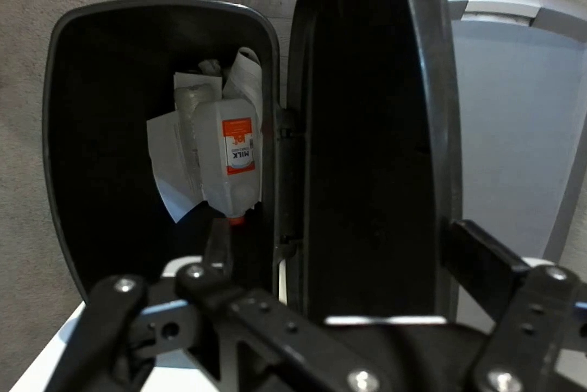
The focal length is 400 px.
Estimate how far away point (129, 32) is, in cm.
51.1
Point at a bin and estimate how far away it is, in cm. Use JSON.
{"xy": [355, 211], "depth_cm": 34.4}
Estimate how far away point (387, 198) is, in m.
0.28
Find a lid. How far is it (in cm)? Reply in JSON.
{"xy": [372, 98], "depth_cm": 28.9}
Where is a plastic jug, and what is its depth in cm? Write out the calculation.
Position in the image: (224, 121)
Endpoints: (222, 100), (237, 224)
Size in the image = √((237 - 222)² + (224 - 100)²) = 125 px
Real size ≈ 24.9 cm
Distance from the camera = focal length · real size / size in the image = 400 · 24.9 / 125 = 79.7 cm
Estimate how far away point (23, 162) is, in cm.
100.8
